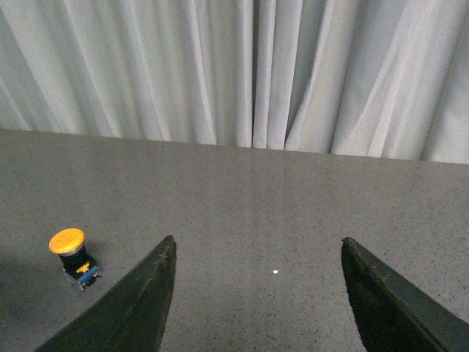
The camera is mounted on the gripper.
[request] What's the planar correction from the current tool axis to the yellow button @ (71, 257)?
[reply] It's 195 mm left and 173 mm down in the gripper's frame.
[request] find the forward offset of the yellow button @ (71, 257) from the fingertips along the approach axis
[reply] Still 166 mm.
